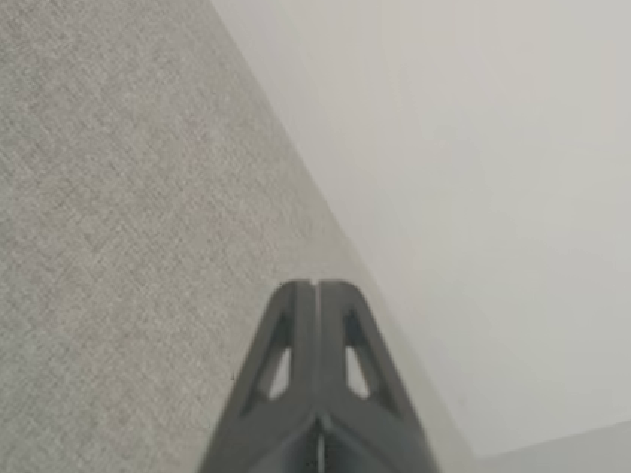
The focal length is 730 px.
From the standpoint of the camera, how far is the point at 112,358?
0.762ft

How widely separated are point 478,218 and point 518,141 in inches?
3.68

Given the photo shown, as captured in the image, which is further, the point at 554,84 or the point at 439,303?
the point at 439,303

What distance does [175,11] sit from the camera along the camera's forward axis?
0.367 meters

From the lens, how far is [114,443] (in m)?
0.223

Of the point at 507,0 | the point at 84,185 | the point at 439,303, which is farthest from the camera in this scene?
the point at 439,303

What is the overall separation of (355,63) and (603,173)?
247 mm

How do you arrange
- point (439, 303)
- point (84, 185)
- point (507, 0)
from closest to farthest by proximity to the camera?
1. point (84, 185)
2. point (507, 0)
3. point (439, 303)

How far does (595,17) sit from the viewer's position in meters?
0.576

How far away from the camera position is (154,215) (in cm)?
27.7

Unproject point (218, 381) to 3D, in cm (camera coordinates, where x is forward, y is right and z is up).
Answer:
(27.7, -3.6, -5.2)

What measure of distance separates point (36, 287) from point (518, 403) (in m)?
0.733

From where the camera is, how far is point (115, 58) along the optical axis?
0.952 ft

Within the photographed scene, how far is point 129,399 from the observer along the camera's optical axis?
0.764 ft

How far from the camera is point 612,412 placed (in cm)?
84.1

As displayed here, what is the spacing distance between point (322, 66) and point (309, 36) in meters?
0.030

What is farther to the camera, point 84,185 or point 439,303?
point 439,303

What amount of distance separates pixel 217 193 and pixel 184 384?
98 mm

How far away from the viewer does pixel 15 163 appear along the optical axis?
0.733 feet

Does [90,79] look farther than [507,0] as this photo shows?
No

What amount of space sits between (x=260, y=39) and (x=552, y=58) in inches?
9.96

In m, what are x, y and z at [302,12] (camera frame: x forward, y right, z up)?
(0.624, -0.012, 0.196)

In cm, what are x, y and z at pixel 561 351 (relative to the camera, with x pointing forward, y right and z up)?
(79.9, 26.5, -12.2)
